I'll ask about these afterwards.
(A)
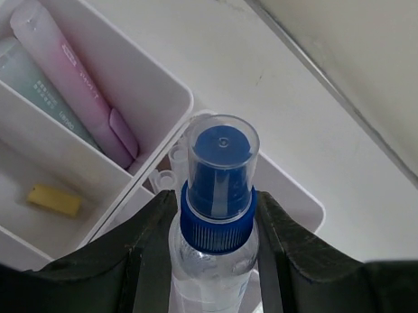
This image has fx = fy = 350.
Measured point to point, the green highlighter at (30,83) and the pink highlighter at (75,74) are 1 inch apart.
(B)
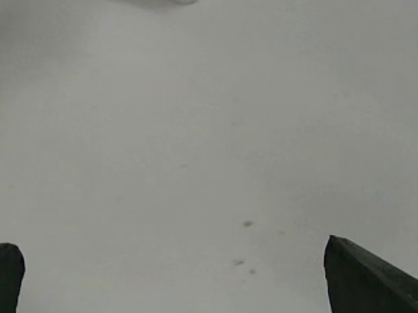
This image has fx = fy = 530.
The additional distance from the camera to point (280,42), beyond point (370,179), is 3 inches.
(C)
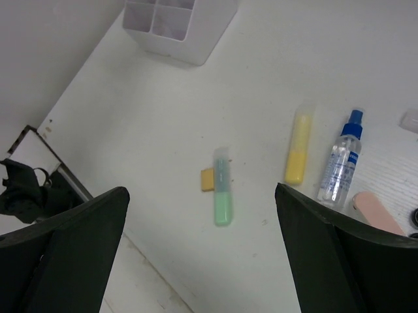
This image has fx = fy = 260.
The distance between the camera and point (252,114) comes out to 16 inches.
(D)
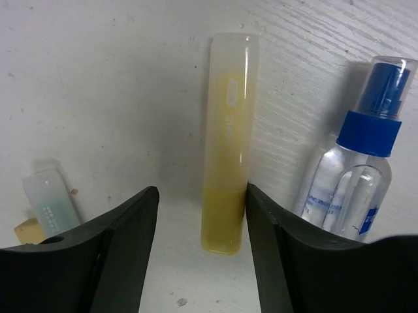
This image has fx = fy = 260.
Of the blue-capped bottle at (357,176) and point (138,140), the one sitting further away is point (138,140).
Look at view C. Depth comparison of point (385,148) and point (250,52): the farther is point (250,52).
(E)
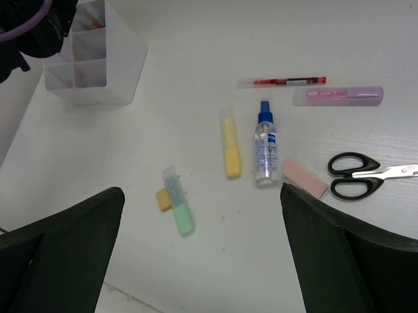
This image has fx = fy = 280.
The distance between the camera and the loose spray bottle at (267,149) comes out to 15 inches.
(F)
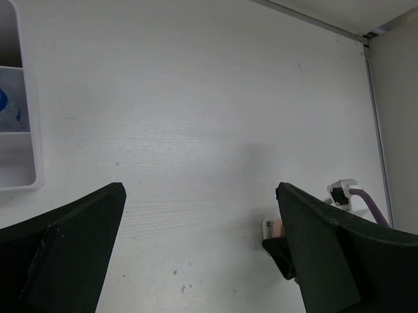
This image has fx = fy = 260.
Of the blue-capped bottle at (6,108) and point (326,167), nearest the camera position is the blue-capped bottle at (6,108).
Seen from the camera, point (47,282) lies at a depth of 3 inches.
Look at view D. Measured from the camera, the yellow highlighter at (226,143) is 5 inches away.
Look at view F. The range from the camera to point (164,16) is 16 inches.
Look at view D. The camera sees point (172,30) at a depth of 5 inches.
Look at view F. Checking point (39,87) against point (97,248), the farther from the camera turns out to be point (39,87).
